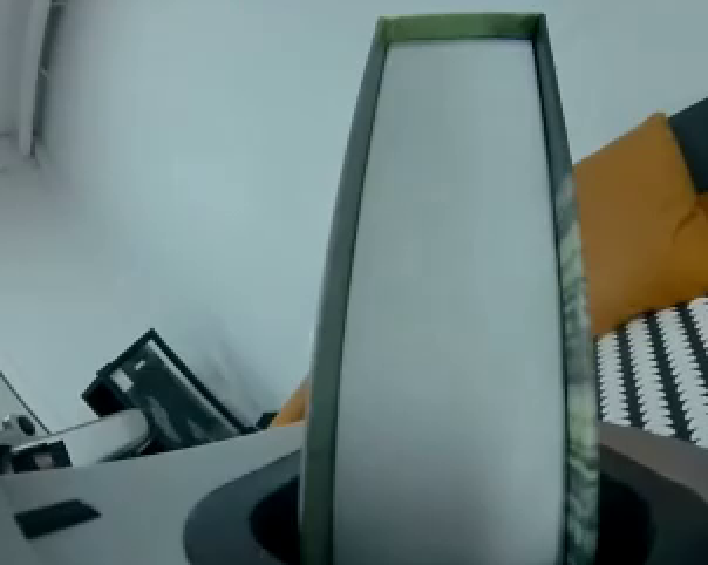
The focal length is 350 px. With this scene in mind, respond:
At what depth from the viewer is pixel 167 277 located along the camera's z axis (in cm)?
210.0

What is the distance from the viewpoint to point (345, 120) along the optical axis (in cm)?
99.1

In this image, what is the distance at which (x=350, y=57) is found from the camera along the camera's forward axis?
2.879ft

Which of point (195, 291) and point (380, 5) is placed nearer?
point (380, 5)

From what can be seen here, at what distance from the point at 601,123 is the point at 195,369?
285.7 cm

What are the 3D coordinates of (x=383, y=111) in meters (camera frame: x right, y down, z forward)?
(0.007, -0.049, 0.095)

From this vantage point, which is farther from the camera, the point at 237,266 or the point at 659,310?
the point at 237,266

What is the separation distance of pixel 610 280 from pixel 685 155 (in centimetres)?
34.9

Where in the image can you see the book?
[446,322]

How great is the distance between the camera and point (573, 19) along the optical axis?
55.2 centimetres

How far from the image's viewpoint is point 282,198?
4.205 feet

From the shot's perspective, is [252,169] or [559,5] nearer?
[559,5]

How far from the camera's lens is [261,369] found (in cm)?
211.6

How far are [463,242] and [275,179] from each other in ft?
4.134

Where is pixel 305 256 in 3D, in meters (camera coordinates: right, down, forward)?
(-0.184, -0.096, 1.384)

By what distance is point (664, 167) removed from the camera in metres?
0.488

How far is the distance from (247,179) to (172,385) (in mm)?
1221

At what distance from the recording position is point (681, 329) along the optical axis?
0.468 meters
